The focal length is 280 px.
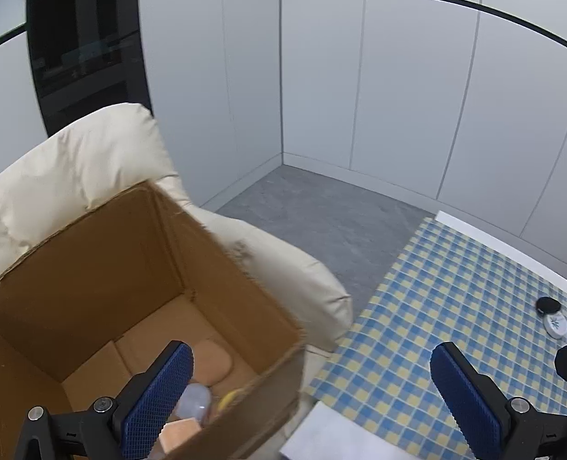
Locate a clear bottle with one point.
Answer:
(193, 400)

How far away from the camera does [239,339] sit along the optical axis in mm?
350

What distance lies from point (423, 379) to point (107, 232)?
0.431 m

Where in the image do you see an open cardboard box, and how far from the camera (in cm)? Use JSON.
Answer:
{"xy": [96, 275], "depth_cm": 30.8}

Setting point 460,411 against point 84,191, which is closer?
point 460,411

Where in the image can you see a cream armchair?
(36, 178)

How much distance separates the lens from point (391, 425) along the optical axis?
24.3cm

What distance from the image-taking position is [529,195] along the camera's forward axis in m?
0.883

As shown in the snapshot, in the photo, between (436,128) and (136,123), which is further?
(436,128)

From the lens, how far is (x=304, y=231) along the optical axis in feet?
3.960

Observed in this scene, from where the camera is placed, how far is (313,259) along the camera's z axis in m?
0.352

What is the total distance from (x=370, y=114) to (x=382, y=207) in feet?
1.496

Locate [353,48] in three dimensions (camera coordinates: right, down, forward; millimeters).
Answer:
(284, -817, 1038)

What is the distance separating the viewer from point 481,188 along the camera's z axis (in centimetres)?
103.6

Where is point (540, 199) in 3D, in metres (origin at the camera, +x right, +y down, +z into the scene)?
(1.110, -0.178, 0.855)

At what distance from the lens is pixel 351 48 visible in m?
1.048

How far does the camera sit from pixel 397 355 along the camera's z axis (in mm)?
311

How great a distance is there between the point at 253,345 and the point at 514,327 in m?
0.399

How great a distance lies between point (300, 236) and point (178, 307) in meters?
0.804

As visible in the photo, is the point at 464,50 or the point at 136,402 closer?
the point at 136,402

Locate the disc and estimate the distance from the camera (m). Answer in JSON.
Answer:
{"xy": [548, 305], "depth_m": 0.310}
